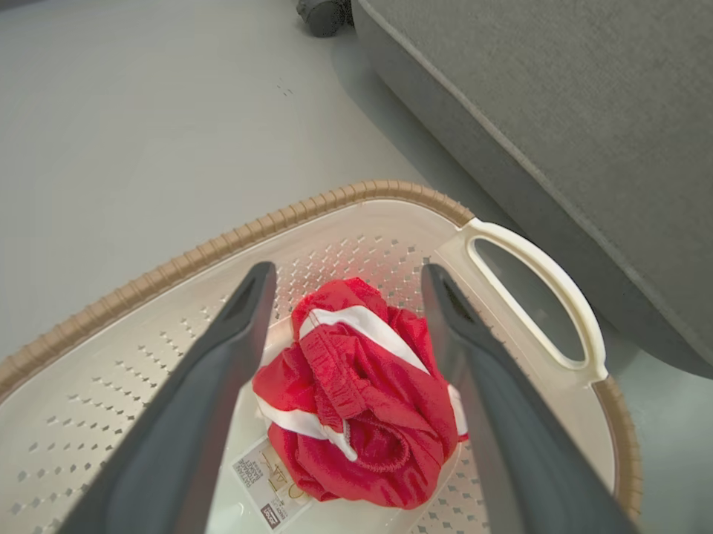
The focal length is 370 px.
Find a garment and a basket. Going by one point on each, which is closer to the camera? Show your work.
Garment: at (358, 401), depth ≈ 21.1 cm
Basket: at (25, 438), depth ≈ 15.7 cm
Compare the depths: 15.7 < 21.1
Closer to the camera: basket
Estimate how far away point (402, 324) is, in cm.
26.0
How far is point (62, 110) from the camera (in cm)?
35.2
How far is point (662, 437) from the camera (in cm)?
36.5
